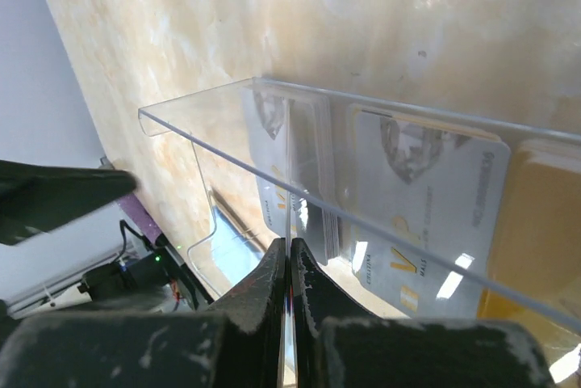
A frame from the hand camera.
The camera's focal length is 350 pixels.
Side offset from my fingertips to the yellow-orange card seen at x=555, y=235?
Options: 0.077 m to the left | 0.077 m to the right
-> 0.077 m to the right
